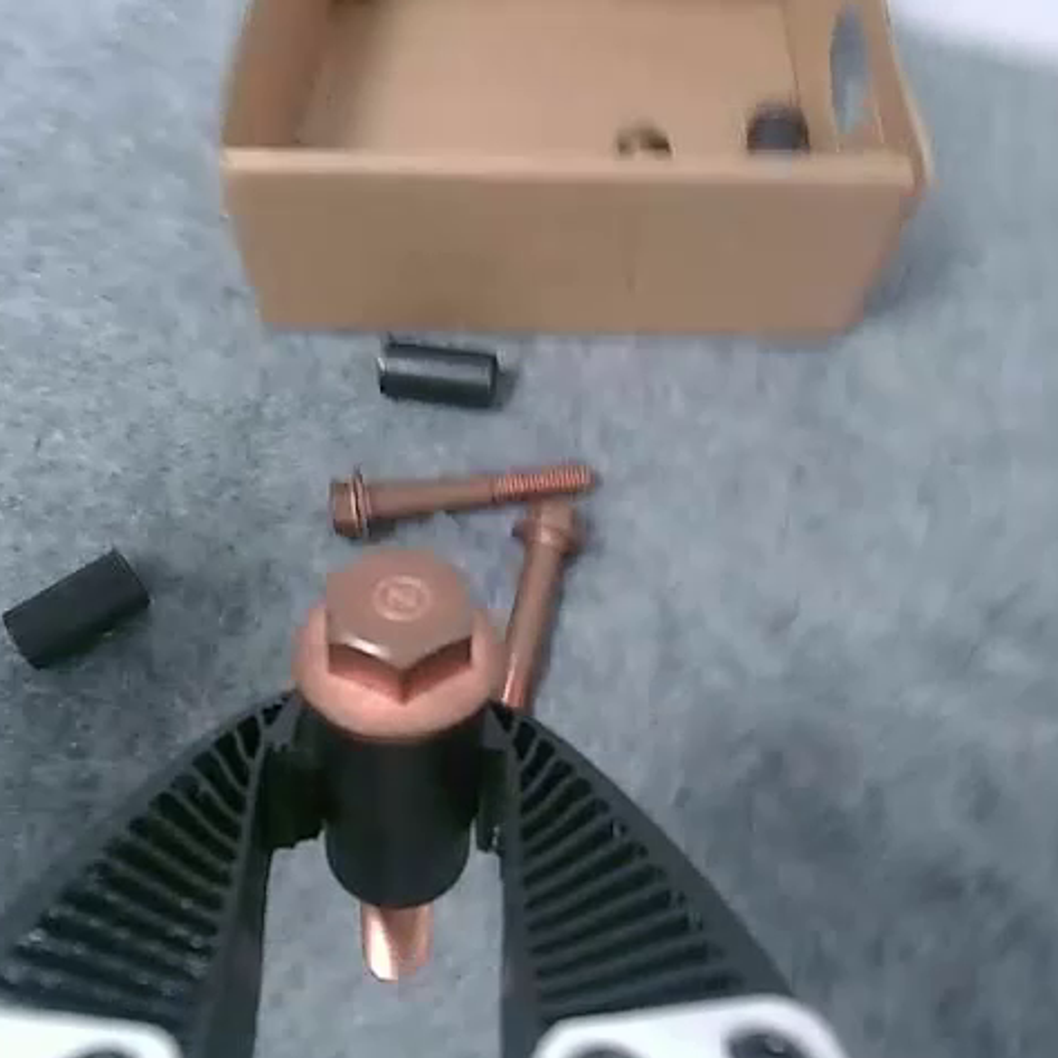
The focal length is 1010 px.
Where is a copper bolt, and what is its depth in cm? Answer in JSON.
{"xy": [361, 502], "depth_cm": 27.6}
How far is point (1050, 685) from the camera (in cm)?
26.1
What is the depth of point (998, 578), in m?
0.276
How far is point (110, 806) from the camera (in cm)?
25.6
